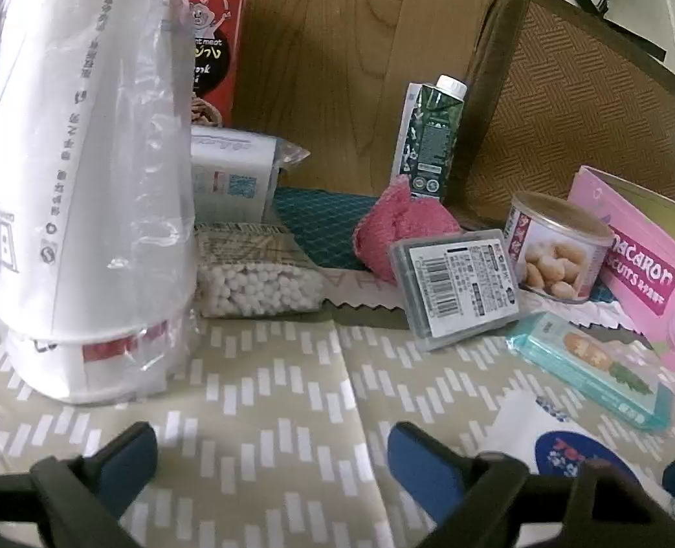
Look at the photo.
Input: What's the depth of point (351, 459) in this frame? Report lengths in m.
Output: Approx. 0.162 m
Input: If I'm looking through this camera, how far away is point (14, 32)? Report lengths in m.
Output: Approx. 0.108 m
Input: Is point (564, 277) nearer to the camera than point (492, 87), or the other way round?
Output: Point (564, 277)
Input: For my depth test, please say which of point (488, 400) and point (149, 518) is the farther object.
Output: Point (488, 400)
